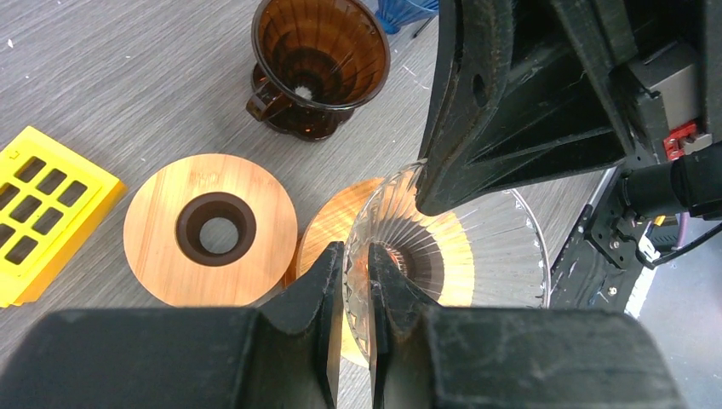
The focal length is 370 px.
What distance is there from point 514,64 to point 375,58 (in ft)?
0.753

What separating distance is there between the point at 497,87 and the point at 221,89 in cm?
29.3

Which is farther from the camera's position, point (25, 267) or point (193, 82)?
point (193, 82)

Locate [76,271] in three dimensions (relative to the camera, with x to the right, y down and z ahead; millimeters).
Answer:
(-205, 47, 262)

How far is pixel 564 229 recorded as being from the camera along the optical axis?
430 mm

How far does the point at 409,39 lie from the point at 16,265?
1.278 feet

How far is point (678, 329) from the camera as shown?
46.0cm

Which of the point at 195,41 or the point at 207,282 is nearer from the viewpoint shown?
the point at 207,282

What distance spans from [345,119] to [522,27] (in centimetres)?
27.8

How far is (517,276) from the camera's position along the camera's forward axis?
17.2 cm

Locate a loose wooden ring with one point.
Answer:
[210,230]

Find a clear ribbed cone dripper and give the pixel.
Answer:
[498,246]

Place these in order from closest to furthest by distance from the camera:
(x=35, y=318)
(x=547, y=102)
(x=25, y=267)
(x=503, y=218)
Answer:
(x=547, y=102) → (x=503, y=218) → (x=25, y=267) → (x=35, y=318)

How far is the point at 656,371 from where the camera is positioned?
3.1cm

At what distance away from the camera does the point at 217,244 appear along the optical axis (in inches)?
11.71

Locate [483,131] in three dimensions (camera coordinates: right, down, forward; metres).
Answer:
(0.039, -0.024, 0.118)

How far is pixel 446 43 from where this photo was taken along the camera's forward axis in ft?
0.358

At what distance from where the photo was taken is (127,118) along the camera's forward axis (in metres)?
0.292

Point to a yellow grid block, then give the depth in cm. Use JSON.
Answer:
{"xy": [42, 204], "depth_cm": 23.5}

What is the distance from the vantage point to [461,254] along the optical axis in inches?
7.48
